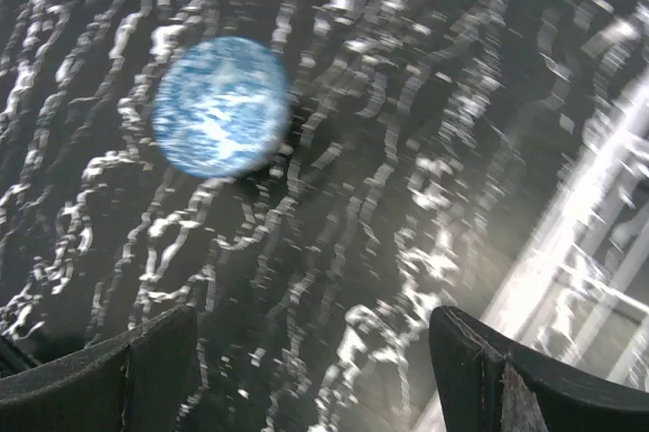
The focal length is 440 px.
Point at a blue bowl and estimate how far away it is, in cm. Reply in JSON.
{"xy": [220, 116], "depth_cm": 39.9}
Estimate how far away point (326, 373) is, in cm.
36.2
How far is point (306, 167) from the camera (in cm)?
38.5
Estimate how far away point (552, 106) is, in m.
0.332
